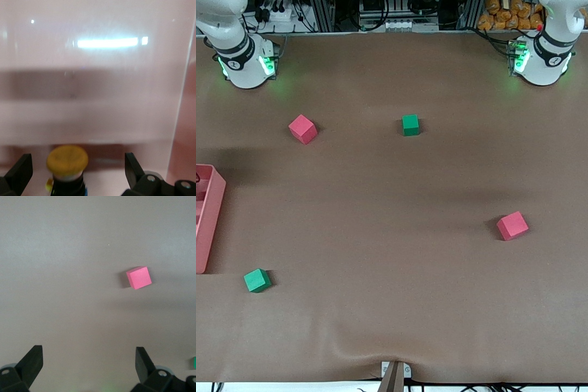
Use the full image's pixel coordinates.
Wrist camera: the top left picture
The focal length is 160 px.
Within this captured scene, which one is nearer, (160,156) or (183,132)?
(183,132)

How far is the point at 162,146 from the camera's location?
0.171 metres

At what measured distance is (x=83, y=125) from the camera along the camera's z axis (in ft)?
0.535

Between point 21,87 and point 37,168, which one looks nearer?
point 21,87

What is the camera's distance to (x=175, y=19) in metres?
0.141

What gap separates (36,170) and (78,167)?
0.205 ft

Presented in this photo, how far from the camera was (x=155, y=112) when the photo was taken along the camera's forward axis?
0.532ft

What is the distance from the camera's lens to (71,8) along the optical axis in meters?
0.135

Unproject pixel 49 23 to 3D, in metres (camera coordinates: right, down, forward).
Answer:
(-0.043, -0.066, 0.138)

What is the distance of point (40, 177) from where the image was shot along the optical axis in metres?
0.177

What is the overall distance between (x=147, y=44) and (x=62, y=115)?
106 mm

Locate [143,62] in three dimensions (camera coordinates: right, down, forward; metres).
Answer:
(0.043, -0.033, 0.150)

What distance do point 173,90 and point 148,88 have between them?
24 millimetres

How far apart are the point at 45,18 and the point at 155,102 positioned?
0.130 m

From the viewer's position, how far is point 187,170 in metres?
0.146

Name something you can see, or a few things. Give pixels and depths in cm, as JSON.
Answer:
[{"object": "button", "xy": [67, 164], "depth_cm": 14.6}]

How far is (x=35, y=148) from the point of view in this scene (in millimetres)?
168
